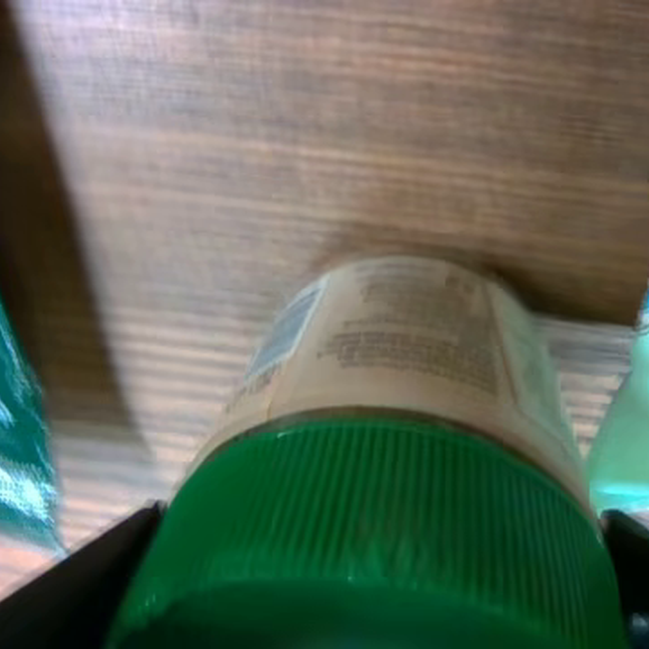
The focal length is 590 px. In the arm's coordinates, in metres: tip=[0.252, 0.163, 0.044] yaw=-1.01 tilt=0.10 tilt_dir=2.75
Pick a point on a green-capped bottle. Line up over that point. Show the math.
Green-capped bottle: at (388, 352)
Going straight down, the gripper lands at: (401, 358)
Error right in the picture ≈ 0.000 m
Error up in the picture ≈ 0.027 m
Picture right, in the arm's axes = (cos(yaw), sin(yaw)) = (cos(-1.01), sin(-1.01)) = (0.532, -0.847)
Picture up, in the arm's axes = (-sin(yaw), cos(yaw)) = (0.847, 0.532)
Move = error right × picture right + error up × picture up = 0.000 × (0.532, -0.847) + 0.027 × (0.847, 0.532) = (0.023, 0.014) m
Goal = tip + move = (0.252, 0.163) + (0.023, 0.014) = (0.275, 0.177) m
Distance to move = √(0.023² + 0.014²) = 0.027 m
Already lined up (within 0.02 m)? 0.027 ≥ 0.02, so no
